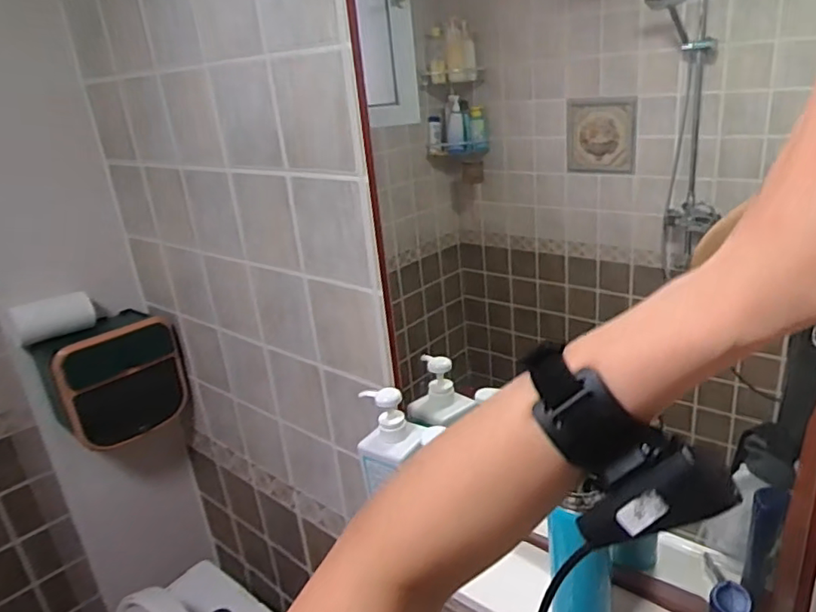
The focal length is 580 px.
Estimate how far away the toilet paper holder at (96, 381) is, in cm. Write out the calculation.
Opposite edges: (47, 400), (182, 352)
Real span ≈ 27.7 cm
Apparent span = sqrt((182 - 47)^2 + (400 - 352)^2) = 143 px
Depth = focal length * real span / apparent span = 580 * 27.7 / 143 = 112.3 cm
